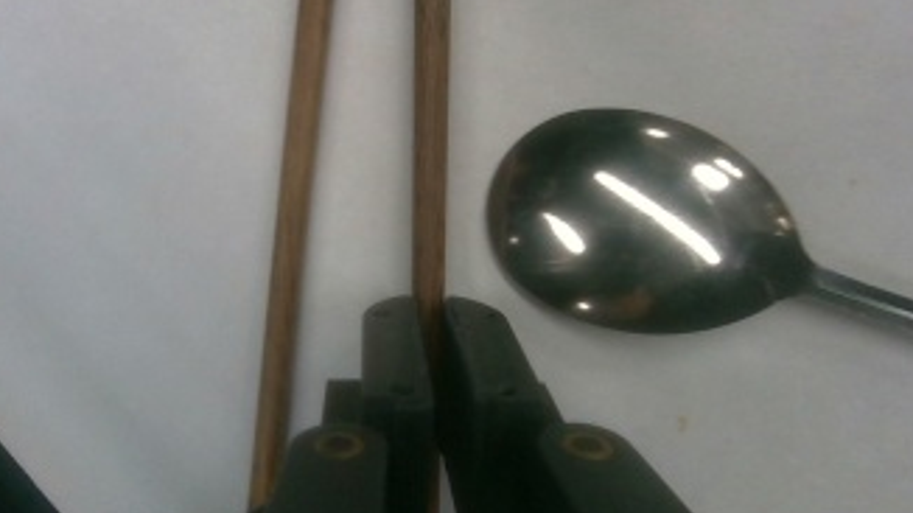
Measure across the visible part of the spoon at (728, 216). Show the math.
Actual size ≈ 3.1 cm
Edges: (727, 322), (730, 145)
Size in pixels = √((730 - 727)² + (322 - 145)²) = 177 px
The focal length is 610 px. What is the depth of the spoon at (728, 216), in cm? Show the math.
Distance from the camera = focal length · actual size / size in pixels = 610 · 3.1 / 177 = 10.7 cm
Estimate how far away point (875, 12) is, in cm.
10.4
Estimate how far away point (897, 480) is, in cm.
10.9
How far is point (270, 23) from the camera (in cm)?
11.2
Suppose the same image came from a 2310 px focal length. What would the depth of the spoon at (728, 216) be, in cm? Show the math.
Distance from the camera = focal length · actual size / size in pixels = 2310 · 3.1 / 177 = 40.5 cm
